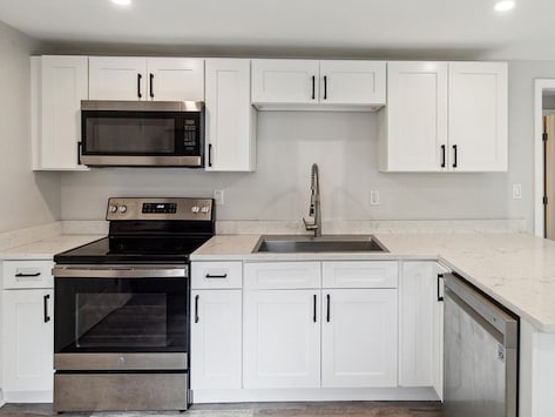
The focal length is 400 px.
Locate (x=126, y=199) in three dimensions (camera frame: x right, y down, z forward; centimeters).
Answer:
(-107, -7, 293)

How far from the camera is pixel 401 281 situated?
2.25 m

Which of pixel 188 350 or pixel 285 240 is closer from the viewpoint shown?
pixel 188 350

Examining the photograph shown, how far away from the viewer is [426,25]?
7.45 ft

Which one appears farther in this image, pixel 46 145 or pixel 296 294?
pixel 46 145

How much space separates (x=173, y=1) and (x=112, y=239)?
5.18 ft

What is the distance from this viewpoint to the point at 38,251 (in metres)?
2.37

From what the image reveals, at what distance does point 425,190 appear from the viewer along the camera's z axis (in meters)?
2.95

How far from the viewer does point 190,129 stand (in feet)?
8.42

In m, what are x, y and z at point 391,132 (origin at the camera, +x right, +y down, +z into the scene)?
(0.76, -0.51, 2.61)

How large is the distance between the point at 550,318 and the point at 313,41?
210 cm

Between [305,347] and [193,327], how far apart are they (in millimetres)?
645

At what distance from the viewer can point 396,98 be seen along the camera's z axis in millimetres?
2583

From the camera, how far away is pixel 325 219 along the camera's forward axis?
297 cm

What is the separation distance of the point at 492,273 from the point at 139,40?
2506mm

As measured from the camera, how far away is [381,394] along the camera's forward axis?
7.72ft

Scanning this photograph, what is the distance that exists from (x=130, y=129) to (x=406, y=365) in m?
2.21

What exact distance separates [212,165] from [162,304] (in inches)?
36.7

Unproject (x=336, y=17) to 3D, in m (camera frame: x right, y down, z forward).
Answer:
(0.33, -1.07, 2.18)

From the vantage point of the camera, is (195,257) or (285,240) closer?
(195,257)

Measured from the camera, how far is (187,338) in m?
2.28
